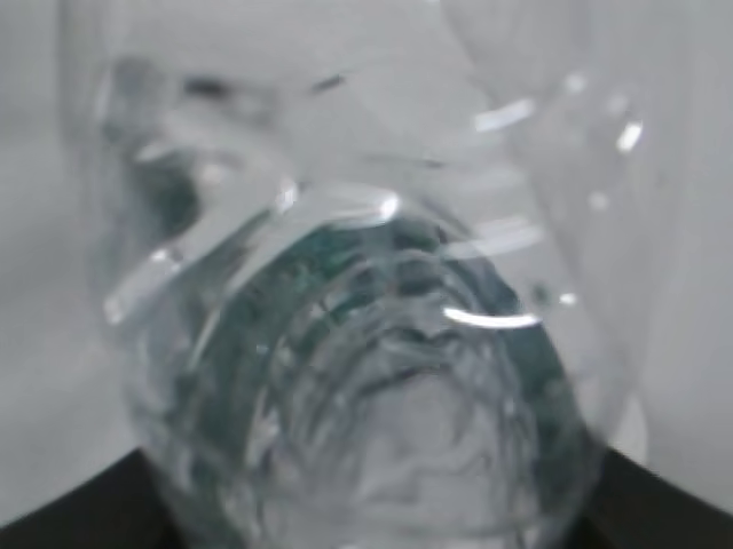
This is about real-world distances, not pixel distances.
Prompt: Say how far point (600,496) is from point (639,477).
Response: 9 millimeters.

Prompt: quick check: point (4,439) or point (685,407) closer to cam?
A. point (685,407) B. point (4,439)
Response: B. point (4,439)

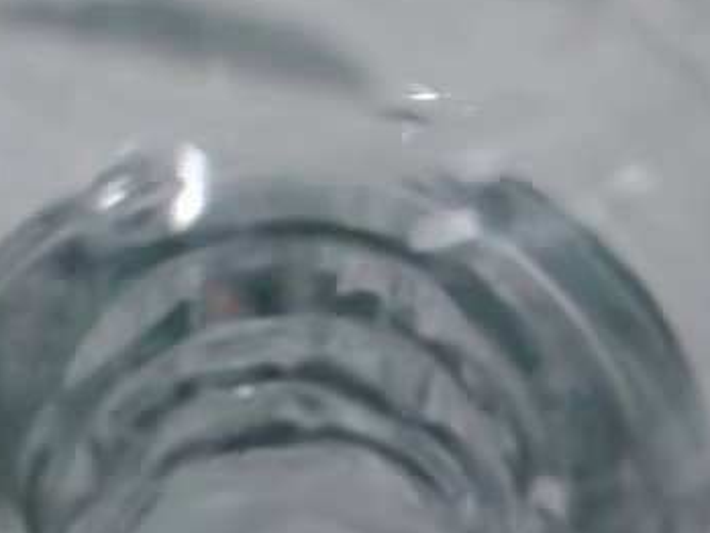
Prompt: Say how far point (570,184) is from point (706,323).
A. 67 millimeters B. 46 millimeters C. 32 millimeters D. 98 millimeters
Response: A. 67 millimeters

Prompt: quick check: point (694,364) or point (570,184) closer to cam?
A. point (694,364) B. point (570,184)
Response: A. point (694,364)

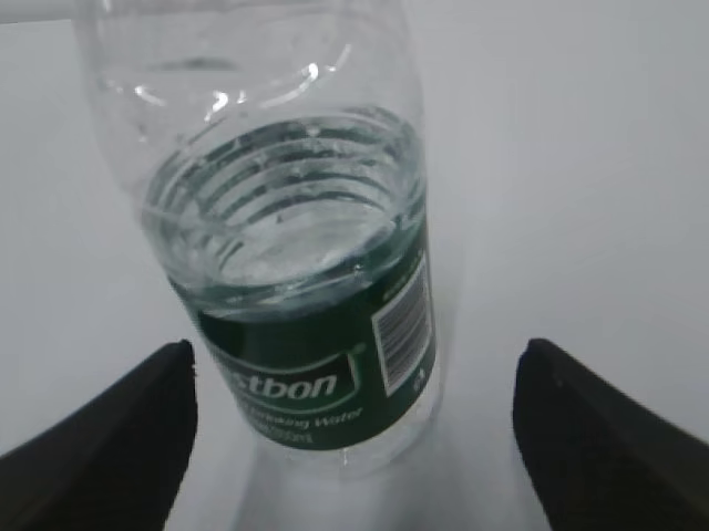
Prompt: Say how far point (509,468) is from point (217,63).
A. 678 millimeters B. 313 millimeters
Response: B. 313 millimeters

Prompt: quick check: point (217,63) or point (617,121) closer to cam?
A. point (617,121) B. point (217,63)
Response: A. point (617,121)

